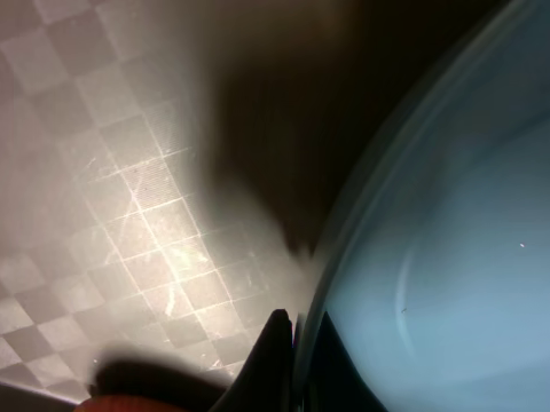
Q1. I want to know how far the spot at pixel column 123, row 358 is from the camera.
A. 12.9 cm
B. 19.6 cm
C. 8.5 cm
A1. A

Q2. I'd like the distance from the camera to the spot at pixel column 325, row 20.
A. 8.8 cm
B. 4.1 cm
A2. A

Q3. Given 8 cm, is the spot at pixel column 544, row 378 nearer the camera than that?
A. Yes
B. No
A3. B

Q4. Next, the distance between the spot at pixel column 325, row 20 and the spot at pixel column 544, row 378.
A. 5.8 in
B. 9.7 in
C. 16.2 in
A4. A

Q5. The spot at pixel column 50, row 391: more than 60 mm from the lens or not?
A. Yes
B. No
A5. A

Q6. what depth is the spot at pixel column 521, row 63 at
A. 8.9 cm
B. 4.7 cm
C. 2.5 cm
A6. A

